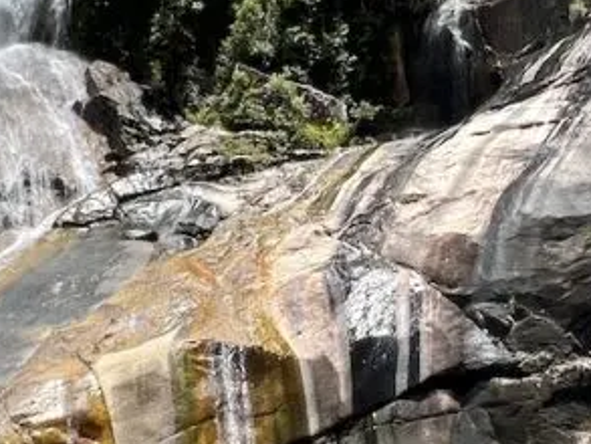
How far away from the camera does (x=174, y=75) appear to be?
72.0 feet

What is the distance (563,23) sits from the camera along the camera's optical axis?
1673cm

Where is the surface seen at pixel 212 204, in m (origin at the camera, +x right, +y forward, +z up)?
(-1.50, 16.49, 0.31)

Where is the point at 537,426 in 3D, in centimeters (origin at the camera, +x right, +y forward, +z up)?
(333, 1223, -281)

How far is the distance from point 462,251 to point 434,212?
37.1 inches

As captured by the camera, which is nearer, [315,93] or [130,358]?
[130,358]

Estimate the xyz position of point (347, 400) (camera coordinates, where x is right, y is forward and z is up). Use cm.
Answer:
(73, 1238, -247)

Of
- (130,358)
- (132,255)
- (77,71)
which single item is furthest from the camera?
(77,71)

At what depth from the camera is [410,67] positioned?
2178cm

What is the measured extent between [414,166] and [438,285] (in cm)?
267

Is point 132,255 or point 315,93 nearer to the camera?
point 132,255

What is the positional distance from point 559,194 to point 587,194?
1.29 ft

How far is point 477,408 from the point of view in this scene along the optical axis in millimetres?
12552

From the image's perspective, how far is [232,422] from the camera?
11.8 meters

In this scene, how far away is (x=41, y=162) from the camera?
59.5 feet

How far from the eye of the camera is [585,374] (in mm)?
12096

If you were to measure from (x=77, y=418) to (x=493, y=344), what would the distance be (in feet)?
18.7

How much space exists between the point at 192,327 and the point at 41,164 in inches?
286

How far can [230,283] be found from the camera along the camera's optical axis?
13.6 m

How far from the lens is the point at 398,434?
12.4 meters

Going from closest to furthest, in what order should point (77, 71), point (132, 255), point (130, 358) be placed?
point (130, 358), point (132, 255), point (77, 71)

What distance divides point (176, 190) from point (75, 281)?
3.35 m

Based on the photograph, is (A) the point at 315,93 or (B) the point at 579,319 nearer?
(B) the point at 579,319
